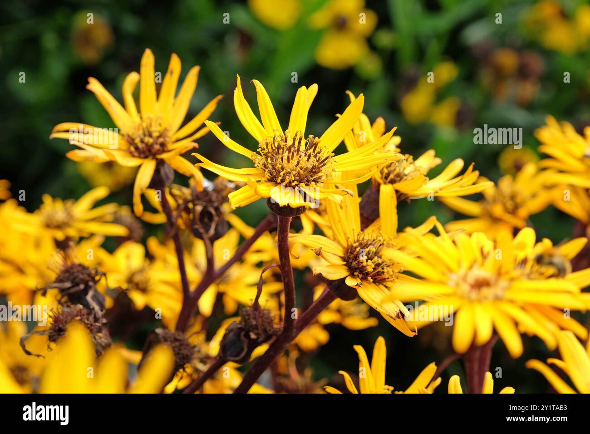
Report the depth value at the yellow petal located at (142, 184). Answer in a sentence.

That's 0.319 m.

What distance separates the yellow daisy-like flower located at (295, 153) from the camera? Tell me briefly.

About 0.311 m from the camera.

Report the depth value at the blurred yellow flower located at (143, 125). Answer in a sentence.

I'd estimate 0.341 m.

Along the viewing direction, how far away is the brown withered flower located at (204, 208)? Tell me briefly.

Somewhere near 0.341 m.

What is the true 3D distance from the brown withered flower located at (204, 208) to the yellow daisy-like flower located at (295, 153)? Tell me briefly.

approx 0.049 m

distance from camera to the yellow ray petal located at (147, 85)? Answer in a sentence.

It's about 0.350 m away.

